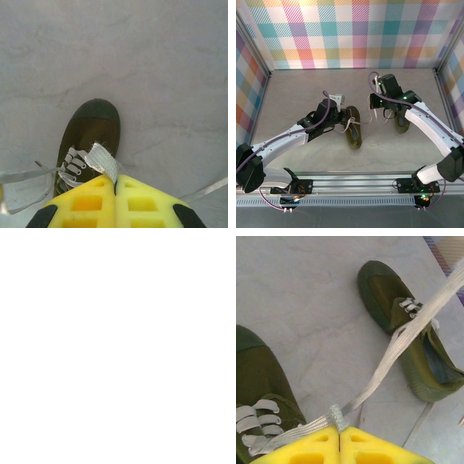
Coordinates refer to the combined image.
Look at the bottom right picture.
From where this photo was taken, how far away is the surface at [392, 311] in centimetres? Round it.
38 centimetres.
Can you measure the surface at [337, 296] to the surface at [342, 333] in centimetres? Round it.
7 centimetres.
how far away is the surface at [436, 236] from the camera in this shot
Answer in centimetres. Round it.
71 centimetres.
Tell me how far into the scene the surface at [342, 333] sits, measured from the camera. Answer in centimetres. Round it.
37 centimetres.
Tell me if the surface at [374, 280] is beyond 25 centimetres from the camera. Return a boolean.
True
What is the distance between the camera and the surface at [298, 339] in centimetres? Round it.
32 centimetres.
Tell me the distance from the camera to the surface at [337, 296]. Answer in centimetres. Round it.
40 centimetres.
